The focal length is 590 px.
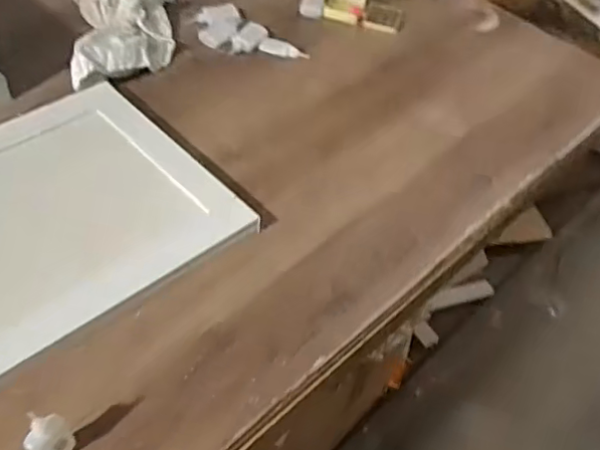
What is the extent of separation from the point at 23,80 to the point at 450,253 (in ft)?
2.436

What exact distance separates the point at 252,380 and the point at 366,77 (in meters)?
0.690

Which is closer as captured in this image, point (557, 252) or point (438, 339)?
point (438, 339)

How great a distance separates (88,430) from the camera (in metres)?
0.620

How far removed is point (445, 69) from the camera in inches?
48.76

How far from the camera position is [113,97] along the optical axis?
1.003 metres

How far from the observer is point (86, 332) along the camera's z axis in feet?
2.260

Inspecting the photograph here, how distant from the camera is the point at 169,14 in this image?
1.218m

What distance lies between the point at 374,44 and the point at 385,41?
0.027 meters

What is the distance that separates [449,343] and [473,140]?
1.001 meters

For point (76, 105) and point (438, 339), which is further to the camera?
point (438, 339)

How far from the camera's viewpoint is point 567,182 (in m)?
2.143

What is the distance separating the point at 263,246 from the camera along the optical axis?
32.55 inches

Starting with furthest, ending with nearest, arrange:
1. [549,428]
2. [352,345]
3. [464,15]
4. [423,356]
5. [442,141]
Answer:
[549,428] > [423,356] > [464,15] > [442,141] > [352,345]

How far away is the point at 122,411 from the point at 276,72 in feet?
2.339

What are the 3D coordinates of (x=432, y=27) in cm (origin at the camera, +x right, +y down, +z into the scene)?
(27.6, -39.6, 129.7)

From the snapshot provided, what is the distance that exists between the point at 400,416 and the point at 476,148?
3.470 ft

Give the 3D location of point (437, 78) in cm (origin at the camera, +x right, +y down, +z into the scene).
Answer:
(27.4, -27.8, 122.2)

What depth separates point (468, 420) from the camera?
1804mm

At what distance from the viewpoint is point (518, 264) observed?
2177 millimetres

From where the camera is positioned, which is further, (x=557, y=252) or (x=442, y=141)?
(x=557, y=252)

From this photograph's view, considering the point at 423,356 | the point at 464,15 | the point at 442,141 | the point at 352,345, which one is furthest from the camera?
the point at 423,356

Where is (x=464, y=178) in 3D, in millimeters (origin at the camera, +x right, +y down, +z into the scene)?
(265, -69, 962)
